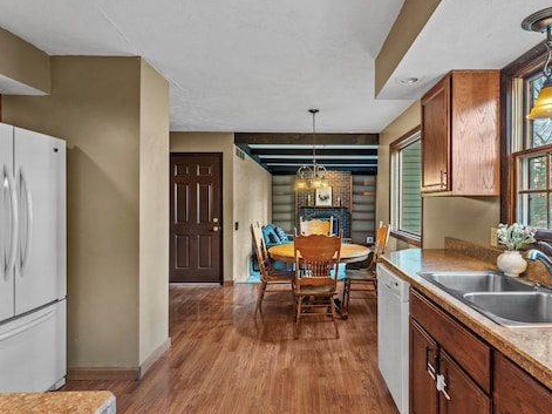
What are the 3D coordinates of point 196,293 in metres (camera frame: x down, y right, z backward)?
(1.25, -1.12, -5.23)

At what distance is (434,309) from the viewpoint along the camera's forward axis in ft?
5.05

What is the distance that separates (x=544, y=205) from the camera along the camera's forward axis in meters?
1.83

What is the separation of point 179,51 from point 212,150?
301 cm

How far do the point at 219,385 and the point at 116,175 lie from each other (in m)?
1.73

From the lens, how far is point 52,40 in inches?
103

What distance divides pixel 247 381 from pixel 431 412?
4.71ft

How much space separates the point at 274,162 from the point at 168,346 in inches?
240

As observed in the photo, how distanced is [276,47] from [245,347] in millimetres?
2533

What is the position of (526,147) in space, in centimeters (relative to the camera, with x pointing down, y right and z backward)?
(-36, 151, -196)

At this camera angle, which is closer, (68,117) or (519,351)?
(519,351)

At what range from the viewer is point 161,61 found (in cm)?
290

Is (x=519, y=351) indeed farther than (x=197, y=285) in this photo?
No

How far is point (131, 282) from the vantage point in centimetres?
280

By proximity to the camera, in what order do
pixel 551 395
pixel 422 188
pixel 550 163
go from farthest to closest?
pixel 422 188, pixel 550 163, pixel 551 395

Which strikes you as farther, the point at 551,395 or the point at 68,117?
the point at 68,117

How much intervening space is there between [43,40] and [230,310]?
3.16m

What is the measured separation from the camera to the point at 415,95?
8.84ft

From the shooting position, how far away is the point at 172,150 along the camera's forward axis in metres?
5.71

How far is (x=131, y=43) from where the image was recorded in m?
2.60

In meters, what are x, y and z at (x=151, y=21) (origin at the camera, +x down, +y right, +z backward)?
(-1.15, -0.76, -2.28)

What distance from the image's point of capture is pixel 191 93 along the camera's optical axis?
3.71 meters

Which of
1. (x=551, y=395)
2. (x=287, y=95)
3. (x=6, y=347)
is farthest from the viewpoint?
(x=287, y=95)
